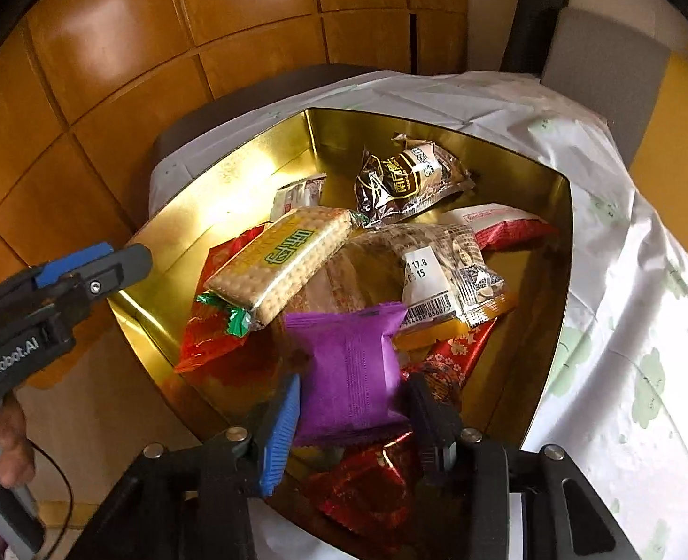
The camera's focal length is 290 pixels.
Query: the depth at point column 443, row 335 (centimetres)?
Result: 13.2
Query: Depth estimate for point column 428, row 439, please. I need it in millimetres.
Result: 72
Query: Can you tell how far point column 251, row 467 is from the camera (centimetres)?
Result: 6.4
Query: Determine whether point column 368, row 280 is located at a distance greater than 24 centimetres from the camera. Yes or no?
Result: no
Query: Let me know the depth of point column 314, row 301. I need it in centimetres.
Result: 15.5
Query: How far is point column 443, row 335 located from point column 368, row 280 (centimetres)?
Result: 5.1
